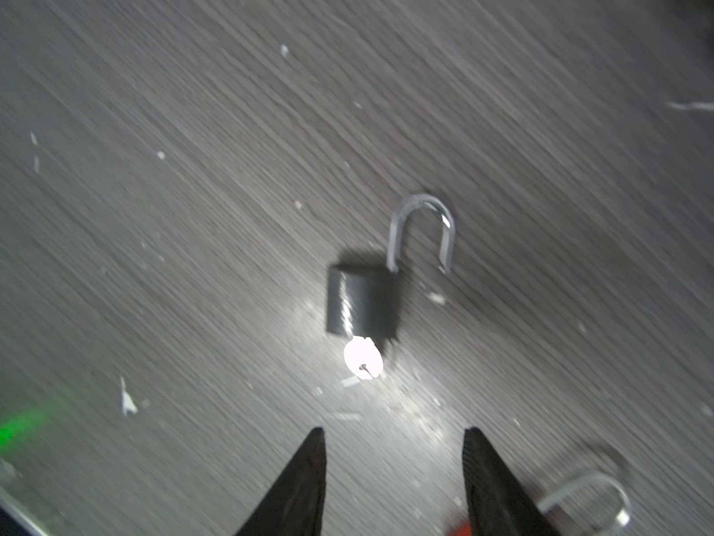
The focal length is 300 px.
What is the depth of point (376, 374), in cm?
14.2
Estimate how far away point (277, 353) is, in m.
0.148
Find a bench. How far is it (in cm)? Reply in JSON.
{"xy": [173, 186], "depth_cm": 14.0}
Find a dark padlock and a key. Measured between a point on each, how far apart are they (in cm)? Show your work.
Dark padlock: pixel (363, 302), depth ~ 12.9 cm
Key: pixel (363, 358), depth ~ 13.7 cm
Gap in the image plane ~ 2.5 cm
Depth gap = 13.7 - 12.9 = 0.8 cm
Total distance = sqrt(gap in the image plane**2 + depth gap**2) = sqrt(2.5**2 + 0.8**2) = 2.6 cm
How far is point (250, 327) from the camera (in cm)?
14.8
